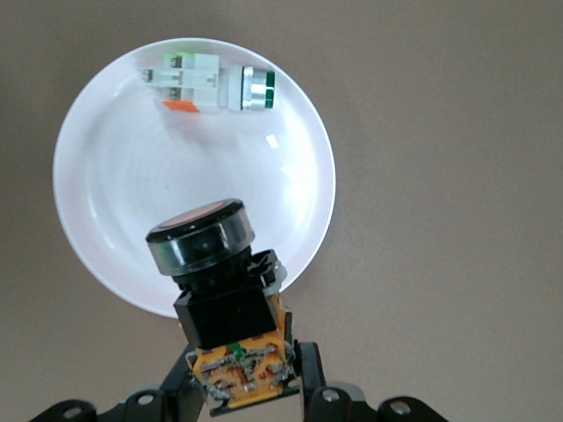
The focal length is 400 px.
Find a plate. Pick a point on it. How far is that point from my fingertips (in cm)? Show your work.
Where the fingertips would meet: pixel (250, 363), depth ≈ 16.4 cm
Plate: pixel (138, 161), depth ≈ 27.2 cm
Ahead = object depth − fingertip depth = 27.2 − 16.4 = 10.8 cm
Right of the fingertips ≈ -8.4 cm
Down from the fingertips ≈ -9.9 cm
Total distance = √(ahead² + right² + down²) = √(10.8² + (-8.4)² + (-9.9)²) = 16.9 cm
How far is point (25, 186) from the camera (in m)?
0.274
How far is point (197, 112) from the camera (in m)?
0.269
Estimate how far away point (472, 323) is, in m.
0.300
